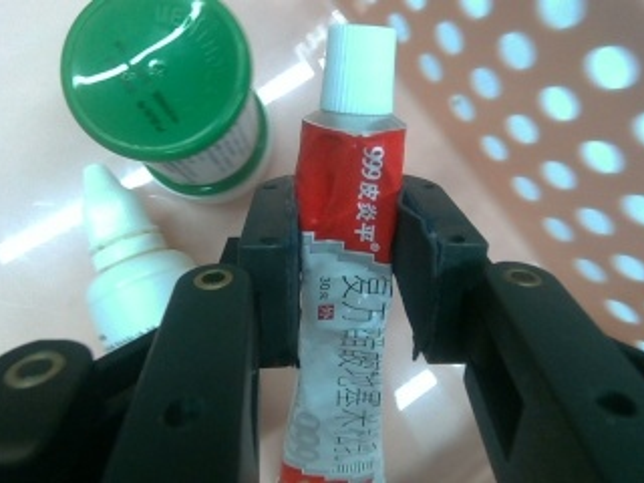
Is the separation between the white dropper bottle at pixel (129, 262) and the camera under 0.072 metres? no
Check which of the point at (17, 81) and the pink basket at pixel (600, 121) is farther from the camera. the point at (17, 81)
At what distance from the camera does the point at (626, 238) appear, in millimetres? around 105 millimetres
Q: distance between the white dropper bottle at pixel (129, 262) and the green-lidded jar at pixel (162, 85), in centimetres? around 4.7 centimetres
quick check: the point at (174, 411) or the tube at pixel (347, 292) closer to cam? the point at (174, 411)
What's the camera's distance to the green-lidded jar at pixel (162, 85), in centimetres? around 9.0 centimetres
